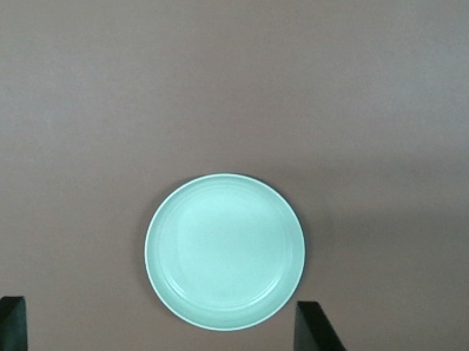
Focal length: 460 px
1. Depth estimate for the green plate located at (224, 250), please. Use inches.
23.2 inches
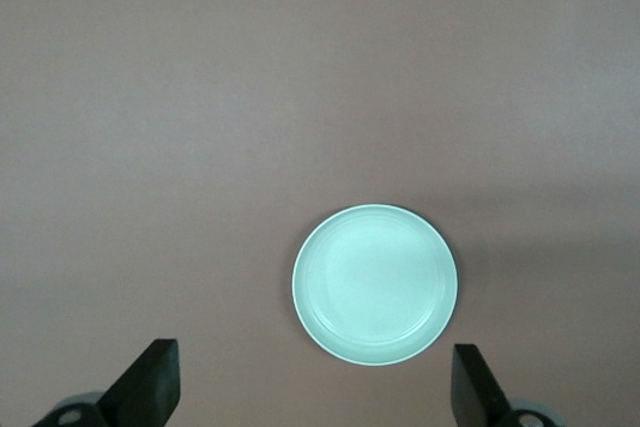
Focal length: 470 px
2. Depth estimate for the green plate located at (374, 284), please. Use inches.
23.0 inches
